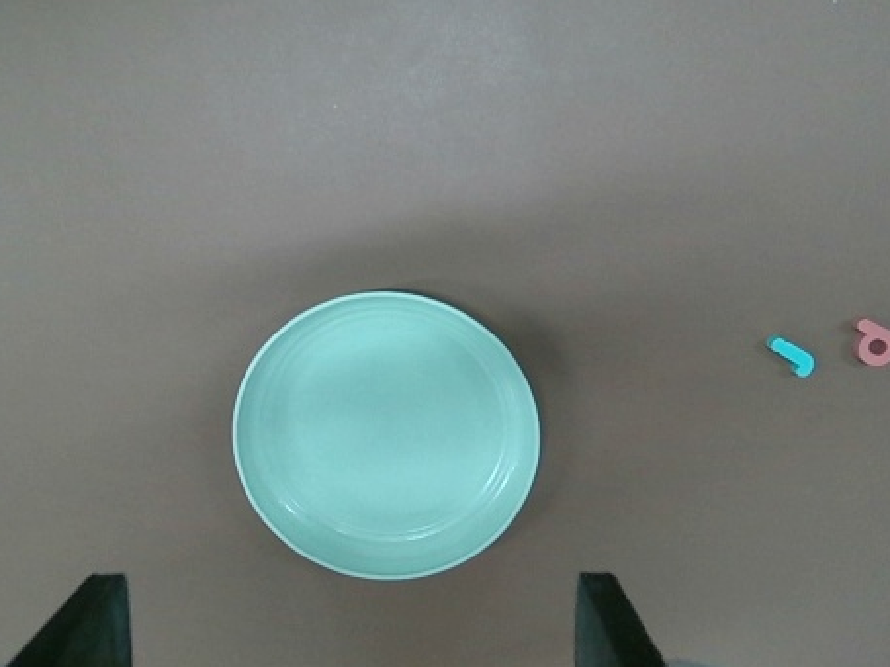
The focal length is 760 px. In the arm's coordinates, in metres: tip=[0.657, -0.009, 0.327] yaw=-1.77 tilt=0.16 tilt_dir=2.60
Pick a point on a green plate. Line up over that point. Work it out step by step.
Green plate: at (386, 427)
Where the gripper would land: (414, 276)
Error right in the picture ≈ -0.020 m
Error up in the picture ≈ -0.099 m
Picture right, in the arm's axes = (cos(yaw), sin(yaw)) = (cos(-1.77), sin(-1.77)) = (-0.198, -0.980)
Picture up, in the arm's axes = (-sin(yaw), cos(yaw)) = (0.980, -0.198)
Move = error right · picture right + error up · picture up = -0.020 · (-0.198, -0.980) + (-0.099) · (0.980, -0.198) = (-0.093, 0.039) m
Goal = tip + move = (0.657, -0.009) + (-0.093, 0.039) = (0.564, 0.030) m
Distance to move = √((-0.093)² + 0.039²) = 0.101 m
Lined up before the move (within 0.02 m)? 0.101 ≥ 0.02, so no
